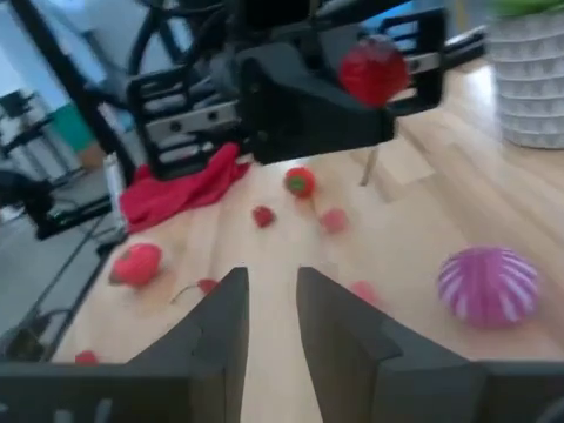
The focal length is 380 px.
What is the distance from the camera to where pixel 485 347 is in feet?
0.806

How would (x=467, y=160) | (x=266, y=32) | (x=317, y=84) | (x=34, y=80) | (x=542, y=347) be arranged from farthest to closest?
(x=34, y=80)
(x=467, y=160)
(x=542, y=347)
(x=266, y=32)
(x=317, y=84)

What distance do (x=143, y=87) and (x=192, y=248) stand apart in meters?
0.330

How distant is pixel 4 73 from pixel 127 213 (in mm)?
5306

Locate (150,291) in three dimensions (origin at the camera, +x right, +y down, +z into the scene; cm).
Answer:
(-15.9, 9.7, 44.6)

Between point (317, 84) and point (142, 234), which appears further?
point (142, 234)

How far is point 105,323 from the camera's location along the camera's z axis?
425 mm

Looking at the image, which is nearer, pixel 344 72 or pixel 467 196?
pixel 344 72

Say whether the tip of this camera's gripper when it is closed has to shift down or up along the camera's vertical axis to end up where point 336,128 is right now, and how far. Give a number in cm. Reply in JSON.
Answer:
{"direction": "up", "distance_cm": 5.3}

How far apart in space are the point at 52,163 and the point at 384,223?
563.9 centimetres

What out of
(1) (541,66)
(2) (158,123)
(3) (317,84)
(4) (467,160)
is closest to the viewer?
(3) (317,84)

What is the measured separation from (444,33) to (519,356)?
189 mm

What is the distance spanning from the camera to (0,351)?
0.357 meters

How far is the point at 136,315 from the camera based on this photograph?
415mm

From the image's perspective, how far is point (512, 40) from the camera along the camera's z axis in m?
0.351

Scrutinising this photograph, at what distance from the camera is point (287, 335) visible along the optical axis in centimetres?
31.2

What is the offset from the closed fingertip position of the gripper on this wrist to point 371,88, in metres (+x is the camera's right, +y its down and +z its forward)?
(0.032, -0.062, 0.028)

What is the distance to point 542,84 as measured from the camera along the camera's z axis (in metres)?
0.353

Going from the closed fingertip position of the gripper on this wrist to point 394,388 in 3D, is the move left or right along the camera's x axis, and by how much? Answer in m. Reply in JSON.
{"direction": "right", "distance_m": 0.017}

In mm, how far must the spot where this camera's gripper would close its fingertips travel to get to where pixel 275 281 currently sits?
271

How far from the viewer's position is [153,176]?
0.667ft

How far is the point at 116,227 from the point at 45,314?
0.237m

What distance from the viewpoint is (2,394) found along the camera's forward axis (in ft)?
0.106

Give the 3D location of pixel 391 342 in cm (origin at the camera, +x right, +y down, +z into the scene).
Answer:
(1.8, 2.2, 6.6)

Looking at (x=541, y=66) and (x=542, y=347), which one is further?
(x=541, y=66)

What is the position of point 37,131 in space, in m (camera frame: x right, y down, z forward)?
(-3.274, -1.080, 4.755)

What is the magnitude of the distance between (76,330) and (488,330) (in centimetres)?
42.5
